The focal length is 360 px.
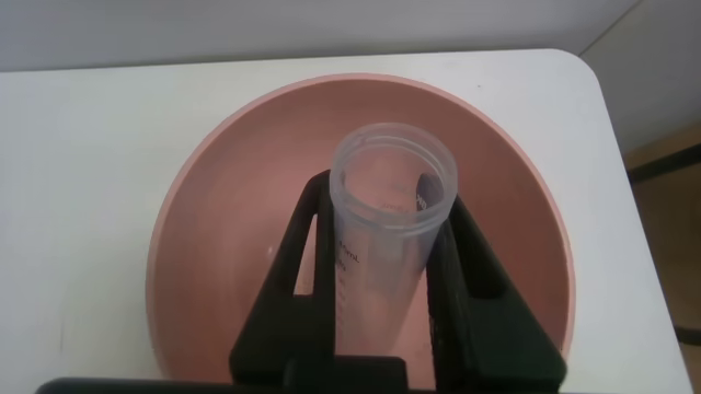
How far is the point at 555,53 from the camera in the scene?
23.8cm

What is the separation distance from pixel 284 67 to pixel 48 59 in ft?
0.43

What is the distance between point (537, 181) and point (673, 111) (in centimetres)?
42.4

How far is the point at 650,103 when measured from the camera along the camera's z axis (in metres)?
0.37

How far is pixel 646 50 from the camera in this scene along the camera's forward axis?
0.893ft

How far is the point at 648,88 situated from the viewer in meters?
0.34

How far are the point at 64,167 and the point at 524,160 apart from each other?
9.12 inches

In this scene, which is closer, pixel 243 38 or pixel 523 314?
pixel 523 314

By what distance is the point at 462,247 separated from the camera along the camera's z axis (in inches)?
3.54

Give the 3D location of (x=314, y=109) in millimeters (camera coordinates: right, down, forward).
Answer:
(-14, -38, 147)

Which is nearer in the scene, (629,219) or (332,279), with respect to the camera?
(332,279)

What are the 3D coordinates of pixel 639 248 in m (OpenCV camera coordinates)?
(0.173, 0.029, 0.209)

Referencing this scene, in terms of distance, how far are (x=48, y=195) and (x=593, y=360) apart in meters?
0.31

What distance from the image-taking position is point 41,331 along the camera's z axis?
0.17 m

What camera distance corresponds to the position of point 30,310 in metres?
0.18

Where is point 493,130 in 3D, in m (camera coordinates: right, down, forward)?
(0.057, -0.027, 0.139)

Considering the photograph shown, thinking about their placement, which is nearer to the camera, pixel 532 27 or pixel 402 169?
pixel 402 169

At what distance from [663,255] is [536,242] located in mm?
1087

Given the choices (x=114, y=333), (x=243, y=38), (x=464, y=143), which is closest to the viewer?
(x=464, y=143)

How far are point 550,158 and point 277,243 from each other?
0.564ft

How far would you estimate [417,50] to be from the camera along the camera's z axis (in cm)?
23.3

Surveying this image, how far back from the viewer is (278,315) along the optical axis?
0.237ft

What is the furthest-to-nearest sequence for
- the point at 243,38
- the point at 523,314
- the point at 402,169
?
the point at 243,38 > the point at 402,169 > the point at 523,314
